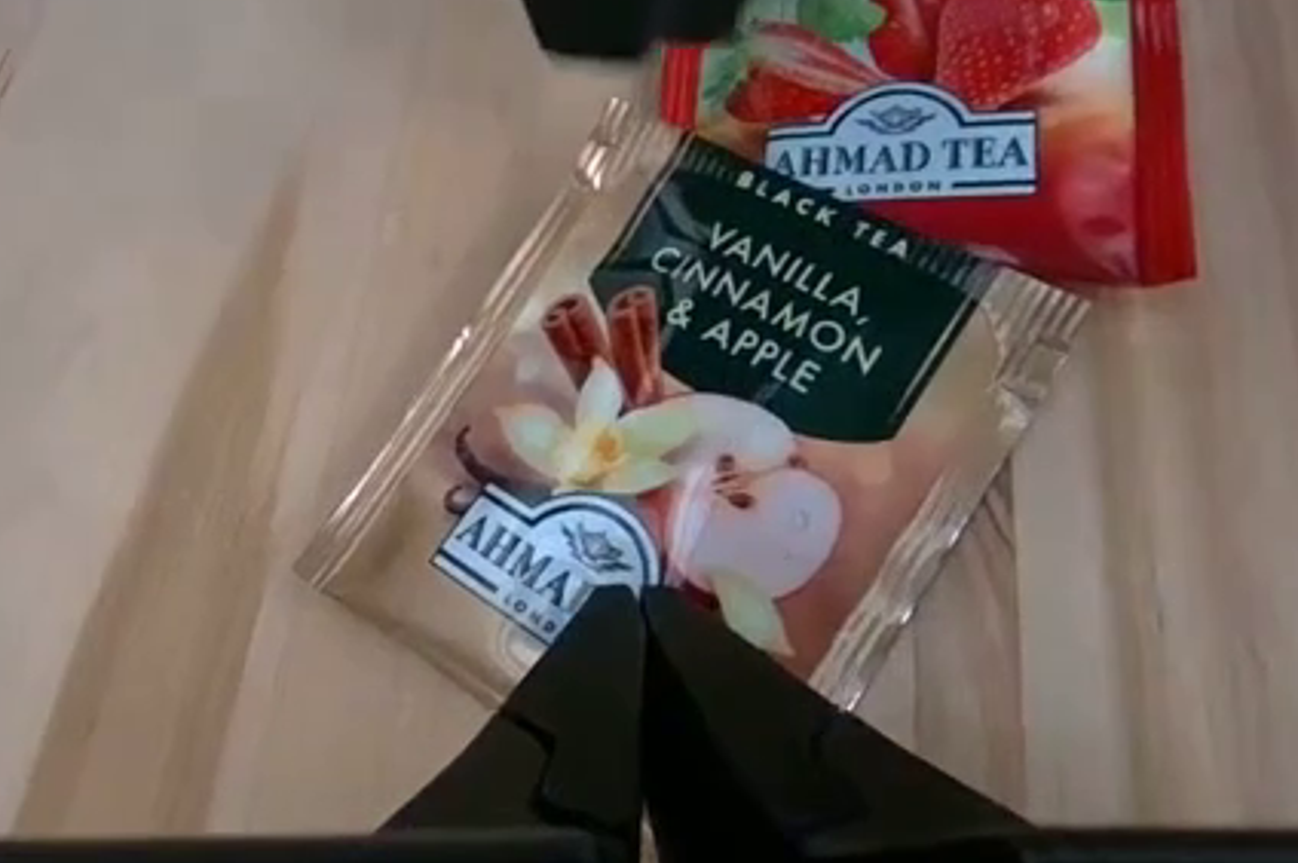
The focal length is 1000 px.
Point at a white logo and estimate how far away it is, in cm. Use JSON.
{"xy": [901, 148], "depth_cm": 10.6}
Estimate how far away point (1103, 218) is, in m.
0.099
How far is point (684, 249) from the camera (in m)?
0.107
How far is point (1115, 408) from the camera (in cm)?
9.3
